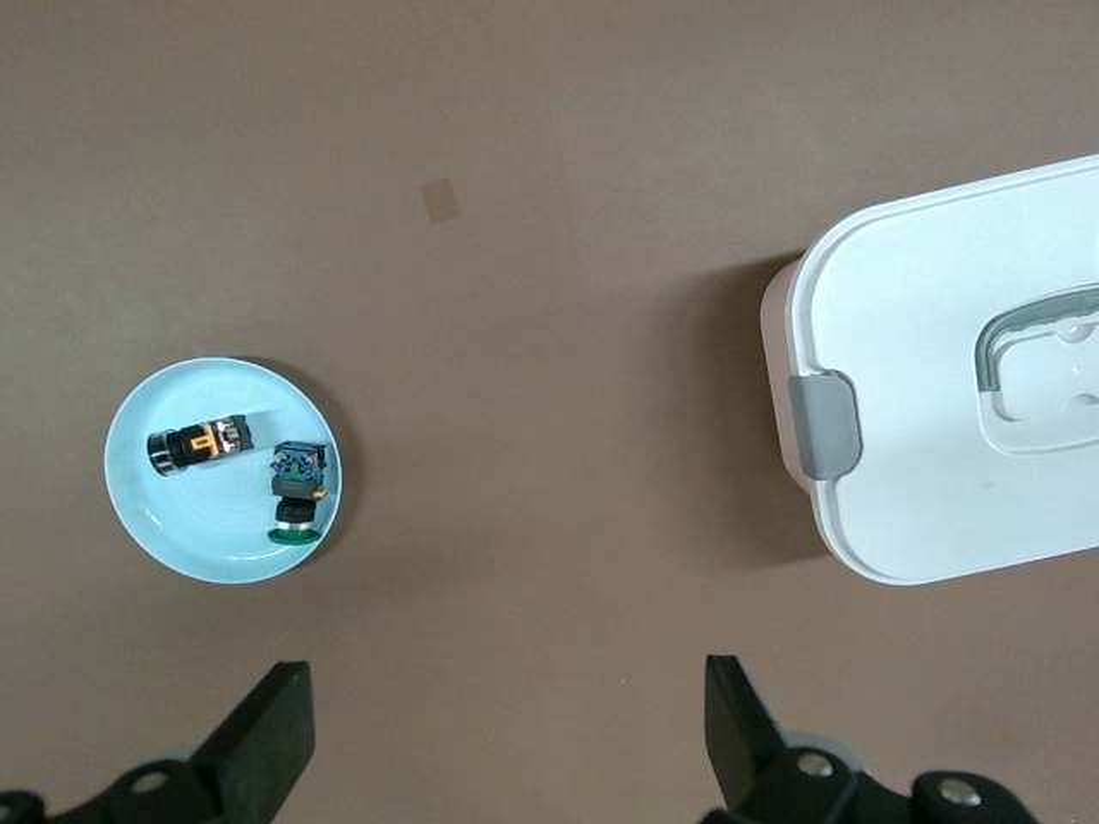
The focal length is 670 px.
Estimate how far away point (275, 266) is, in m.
0.516
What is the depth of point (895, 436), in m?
0.395
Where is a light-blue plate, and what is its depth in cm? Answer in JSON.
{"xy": [203, 519], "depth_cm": 55.0}
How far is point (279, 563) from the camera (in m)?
0.543
